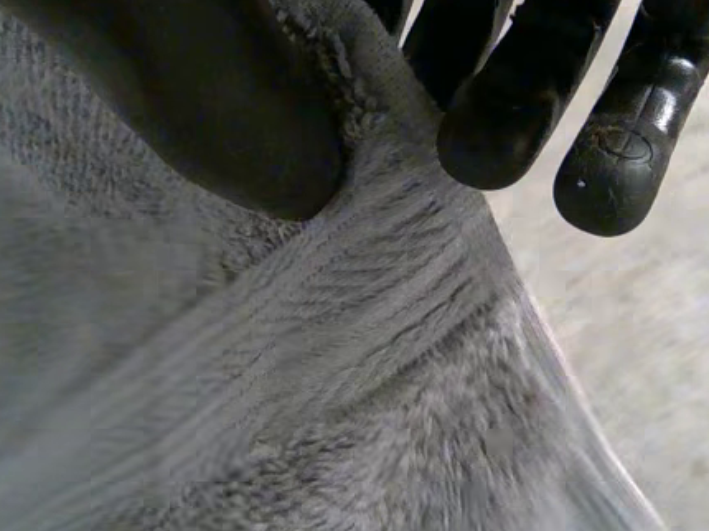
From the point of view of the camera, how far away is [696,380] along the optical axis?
57.3cm

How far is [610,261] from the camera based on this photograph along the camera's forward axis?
23.65 inches

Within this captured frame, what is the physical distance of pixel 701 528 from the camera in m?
0.547

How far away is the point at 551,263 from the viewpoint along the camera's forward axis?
0.605 m

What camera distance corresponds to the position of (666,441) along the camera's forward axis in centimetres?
56.4

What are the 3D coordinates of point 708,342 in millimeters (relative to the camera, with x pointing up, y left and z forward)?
(-71, -327, 579)

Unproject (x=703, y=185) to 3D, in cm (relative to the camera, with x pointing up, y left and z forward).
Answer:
(7.8, -34.0, 60.6)

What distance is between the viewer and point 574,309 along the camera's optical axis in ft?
1.950

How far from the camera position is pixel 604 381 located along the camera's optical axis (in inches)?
22.81

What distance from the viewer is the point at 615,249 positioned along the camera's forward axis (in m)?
0.602

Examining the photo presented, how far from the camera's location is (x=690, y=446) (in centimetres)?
56.2
